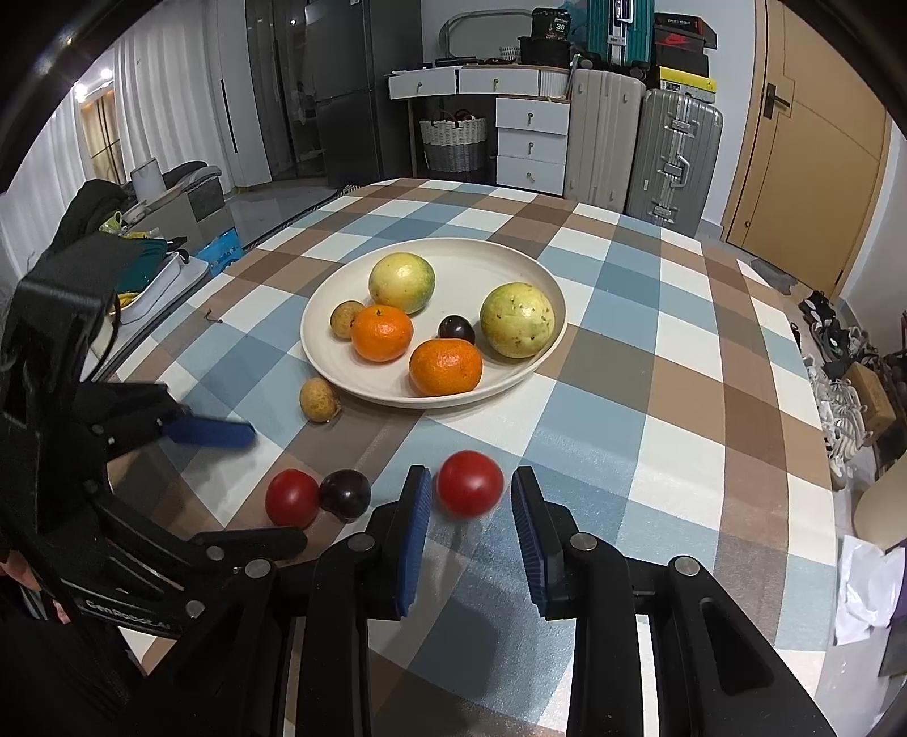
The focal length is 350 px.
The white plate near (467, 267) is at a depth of 308 millimetres.
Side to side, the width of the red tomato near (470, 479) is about 28 millimetres.
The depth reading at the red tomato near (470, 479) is 142 millimetres.
